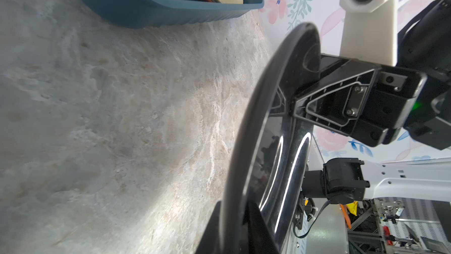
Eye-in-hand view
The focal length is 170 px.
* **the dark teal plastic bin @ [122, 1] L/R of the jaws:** Left.
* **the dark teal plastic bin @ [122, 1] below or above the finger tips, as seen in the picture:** Above.
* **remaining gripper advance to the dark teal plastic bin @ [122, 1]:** 9.8 cm.
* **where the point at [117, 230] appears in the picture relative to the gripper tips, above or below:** Below.
